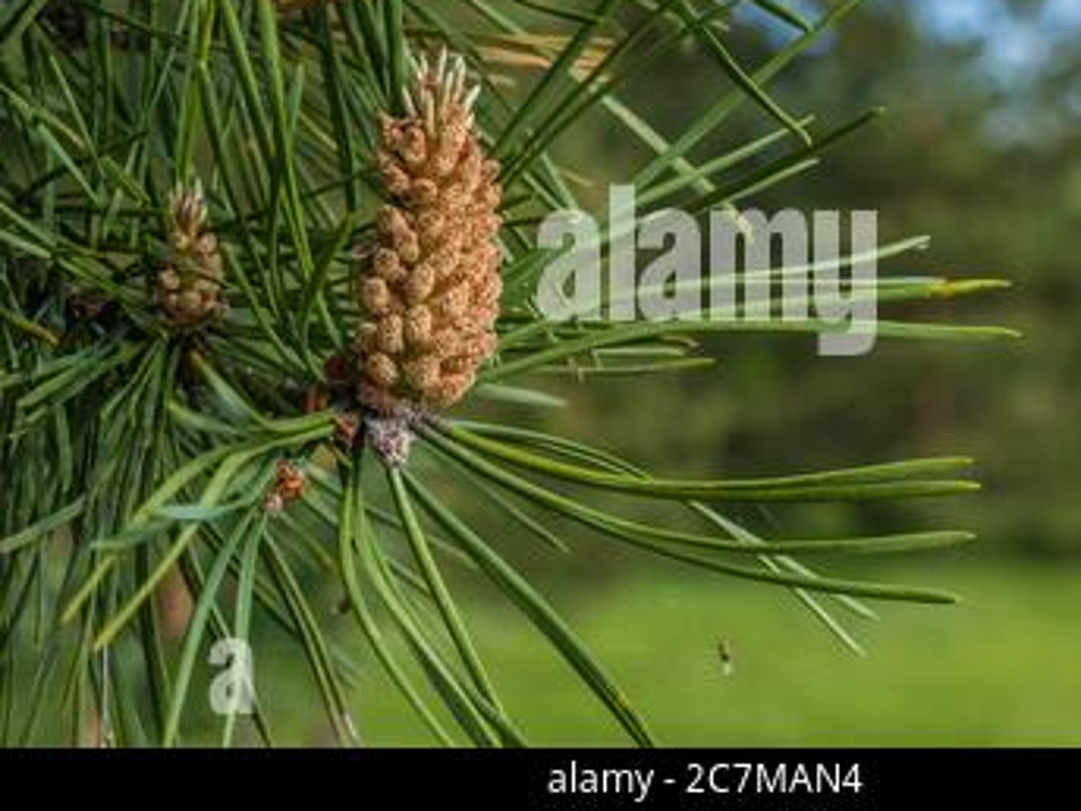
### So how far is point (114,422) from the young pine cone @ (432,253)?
4.5 cm.

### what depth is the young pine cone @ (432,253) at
29.0 cm.

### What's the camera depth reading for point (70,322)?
32.6 cm.

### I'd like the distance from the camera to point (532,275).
31.3 cm.

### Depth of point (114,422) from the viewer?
30.9 cm.

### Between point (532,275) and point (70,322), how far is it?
5.6 cm.

